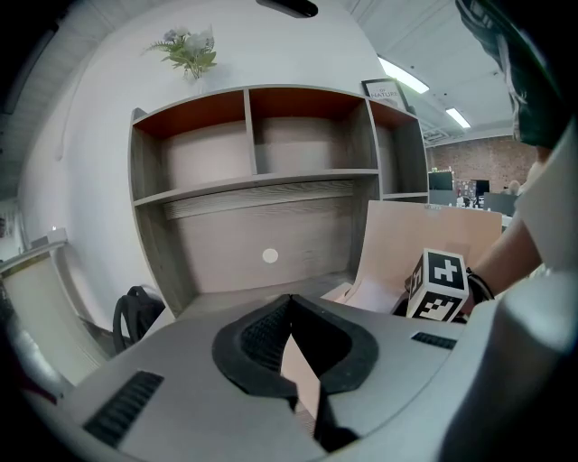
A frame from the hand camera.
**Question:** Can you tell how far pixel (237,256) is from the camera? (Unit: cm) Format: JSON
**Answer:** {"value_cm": 41.9}

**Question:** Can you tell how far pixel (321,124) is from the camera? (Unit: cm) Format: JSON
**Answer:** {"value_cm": 38.3}

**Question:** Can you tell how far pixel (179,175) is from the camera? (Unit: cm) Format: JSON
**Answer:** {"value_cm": 34.2}

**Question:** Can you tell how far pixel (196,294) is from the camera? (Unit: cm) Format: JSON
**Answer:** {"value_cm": 41.4}

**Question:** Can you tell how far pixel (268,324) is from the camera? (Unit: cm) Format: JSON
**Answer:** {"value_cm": 7.5}

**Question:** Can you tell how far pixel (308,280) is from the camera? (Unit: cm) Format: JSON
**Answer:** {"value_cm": 46.9}

